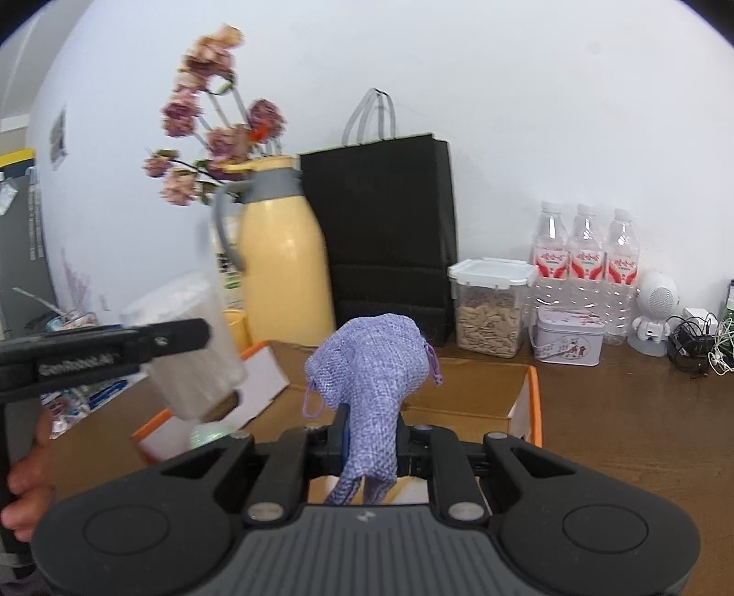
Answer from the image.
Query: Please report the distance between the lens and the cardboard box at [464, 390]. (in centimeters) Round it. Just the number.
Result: 36
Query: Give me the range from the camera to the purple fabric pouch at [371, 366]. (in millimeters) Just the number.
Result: 129
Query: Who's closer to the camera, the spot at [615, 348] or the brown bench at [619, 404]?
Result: brown bench at [619, 404]
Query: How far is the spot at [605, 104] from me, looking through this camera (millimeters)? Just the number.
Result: 362
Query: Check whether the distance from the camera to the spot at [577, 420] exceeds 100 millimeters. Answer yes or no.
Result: yes
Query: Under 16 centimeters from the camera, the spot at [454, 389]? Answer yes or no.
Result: no
